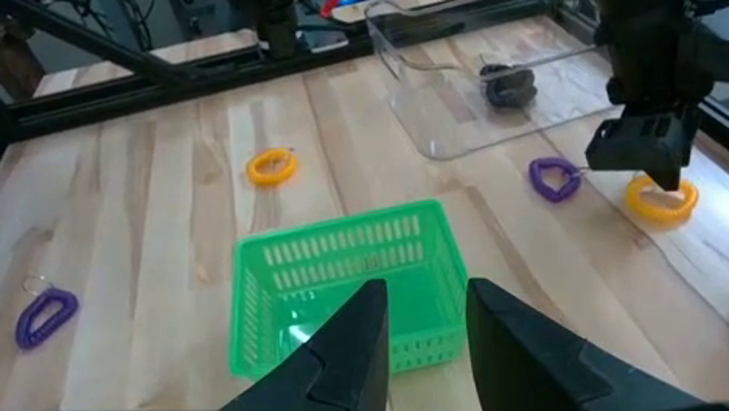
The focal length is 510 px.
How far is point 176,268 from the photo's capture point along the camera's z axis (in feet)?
1.453

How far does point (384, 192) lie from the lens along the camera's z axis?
475mm

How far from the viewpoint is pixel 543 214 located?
16.65 inches

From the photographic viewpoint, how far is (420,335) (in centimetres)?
29.4

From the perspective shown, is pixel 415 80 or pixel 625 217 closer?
pixel 625 217

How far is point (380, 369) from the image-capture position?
0.255 feet

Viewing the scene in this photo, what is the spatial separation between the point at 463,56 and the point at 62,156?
1.636ft

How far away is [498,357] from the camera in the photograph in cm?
8.4

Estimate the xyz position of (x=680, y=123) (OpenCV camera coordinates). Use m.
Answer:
(0.209, -0.054, 0.324)

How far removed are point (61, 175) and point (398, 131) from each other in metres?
0.379

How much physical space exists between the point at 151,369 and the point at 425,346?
8.03 inches

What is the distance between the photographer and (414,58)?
2.175 ft

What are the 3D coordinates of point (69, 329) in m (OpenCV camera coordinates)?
(-0.235, 0.099, 0.410)

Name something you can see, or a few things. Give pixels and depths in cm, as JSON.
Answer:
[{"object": "green basket", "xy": [345, 279], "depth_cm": 39.9}, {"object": "purple keychain", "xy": [555, 178], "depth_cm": 45.2}]

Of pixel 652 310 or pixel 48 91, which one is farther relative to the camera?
pixel 48 91

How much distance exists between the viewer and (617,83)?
36.6cm

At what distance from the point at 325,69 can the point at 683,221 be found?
458mm

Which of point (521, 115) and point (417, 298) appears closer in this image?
point (417, 298)
